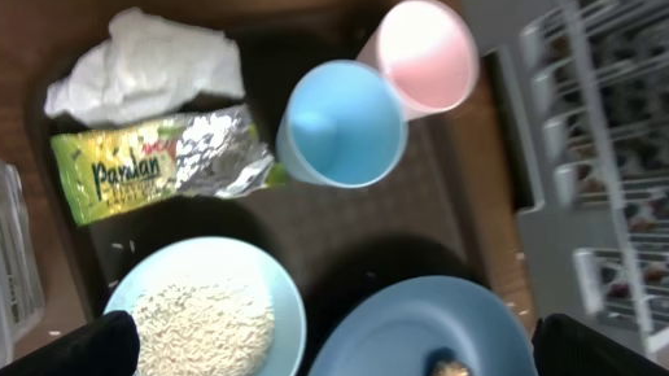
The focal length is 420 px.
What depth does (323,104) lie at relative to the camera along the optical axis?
0.992 feet

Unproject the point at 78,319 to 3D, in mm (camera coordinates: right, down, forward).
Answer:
(-164, 85, 271)

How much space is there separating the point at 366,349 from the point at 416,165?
0.16 meters

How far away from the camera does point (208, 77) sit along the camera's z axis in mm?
296

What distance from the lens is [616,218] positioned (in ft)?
1.00

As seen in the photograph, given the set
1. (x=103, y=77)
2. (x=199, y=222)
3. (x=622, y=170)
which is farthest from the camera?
(x=622, y=170)

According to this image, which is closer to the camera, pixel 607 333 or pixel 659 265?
pixel 607 333

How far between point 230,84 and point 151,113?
5.8cm

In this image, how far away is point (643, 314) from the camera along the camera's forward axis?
30.3 centimetres

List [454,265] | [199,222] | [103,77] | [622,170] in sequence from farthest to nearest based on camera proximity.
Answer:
[622,170] > [454,265] > [199,222] > [103,77]

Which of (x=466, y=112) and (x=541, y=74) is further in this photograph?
(x=466, y=112)

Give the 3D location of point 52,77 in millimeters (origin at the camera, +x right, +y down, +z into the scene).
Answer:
(-186, -73, 279)

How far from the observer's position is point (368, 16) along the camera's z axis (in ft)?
1.18

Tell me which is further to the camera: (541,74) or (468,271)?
(468,271)

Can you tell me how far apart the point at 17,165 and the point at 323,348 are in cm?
22.6

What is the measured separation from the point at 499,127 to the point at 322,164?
184mm

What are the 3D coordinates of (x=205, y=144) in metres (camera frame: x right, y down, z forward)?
(-0.088, -0.030, 0.291)

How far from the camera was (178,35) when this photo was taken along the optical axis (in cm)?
27.3

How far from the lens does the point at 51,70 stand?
0.28 m

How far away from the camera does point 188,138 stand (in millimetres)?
286

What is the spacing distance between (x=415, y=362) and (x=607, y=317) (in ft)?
0.52

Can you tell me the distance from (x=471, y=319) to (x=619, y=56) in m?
0.33

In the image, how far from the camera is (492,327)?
1.108 ft
